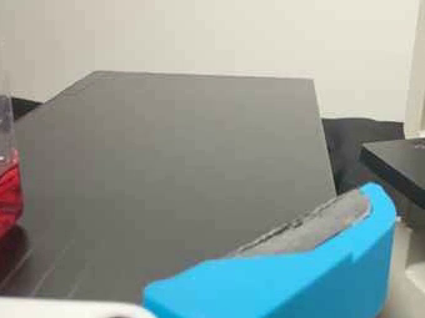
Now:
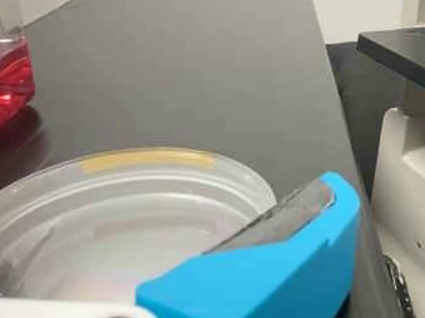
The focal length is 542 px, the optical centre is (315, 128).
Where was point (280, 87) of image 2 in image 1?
[280, 204]
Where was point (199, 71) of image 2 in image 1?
[196, 180]
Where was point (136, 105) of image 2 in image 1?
[128, 226]
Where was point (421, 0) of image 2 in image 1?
out of view
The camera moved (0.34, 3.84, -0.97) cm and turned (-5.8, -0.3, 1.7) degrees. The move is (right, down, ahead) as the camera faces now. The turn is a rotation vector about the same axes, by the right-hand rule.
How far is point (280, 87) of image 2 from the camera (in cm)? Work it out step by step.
Match in image 1: (280, 204)
Lens distortion: small
Without the rotation = (280, 204) rotated by (5.8, 0.3, -1.7) degrees = (285, 150)
Disparity in y = 150 - 87 = 63 px
Pixels from centre = 150 - 128 = 22 px
Depth = (focal length * move down - pixels from centre * move ahead) / disparity = (542 * 3.84 - 22 * (-0.97)) / 63 = (2081.28 - (-21.34)) / 63 = 2102.62 / 63 = 33.4 cm
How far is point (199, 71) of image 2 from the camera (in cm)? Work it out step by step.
Match in image 1: (196, 180)
Lens distortion: small
Without the rotation = (196, 180) rotated by (5.8, 0.3, -1.7) degrees = (200, 128)
Disparity in y = 128 - 71 = 57 px
Pixels from centre = 128 - 128 = 0 px
Depth = (focal length * move down - pixels from centre * move ahead) / disparity = (542 * 3.84 - 0 * (-0.97)) / 57 = (2081.28 - 0) / 57 = 2081.28 / 57 = 36.5 cm
